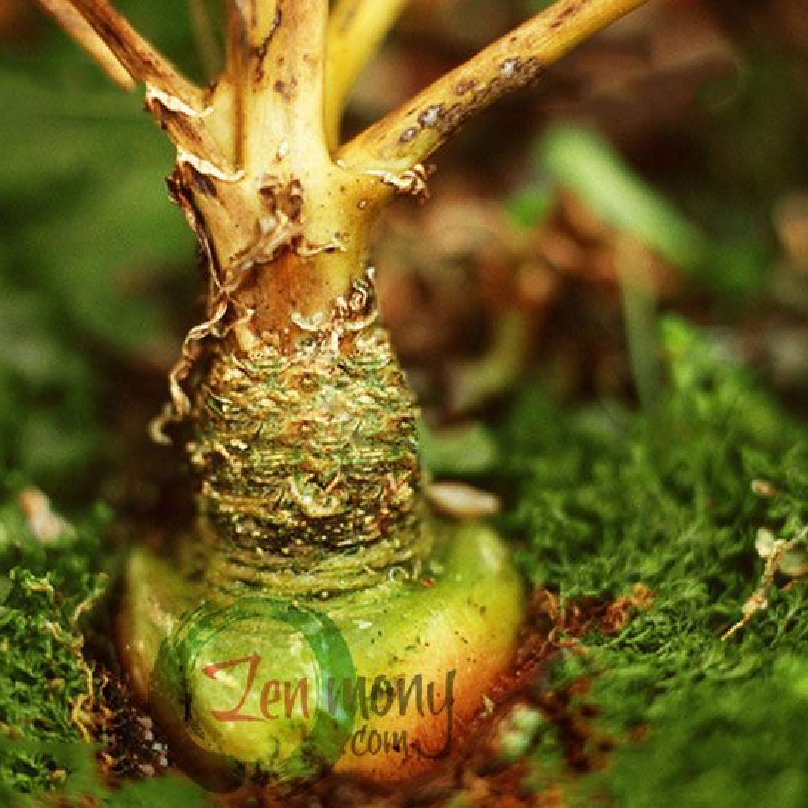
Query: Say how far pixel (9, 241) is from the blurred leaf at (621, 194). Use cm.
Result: 9.9 centimeters
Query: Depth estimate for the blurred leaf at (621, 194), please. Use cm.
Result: 27.3 centimeters
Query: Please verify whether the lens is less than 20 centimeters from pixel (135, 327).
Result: no
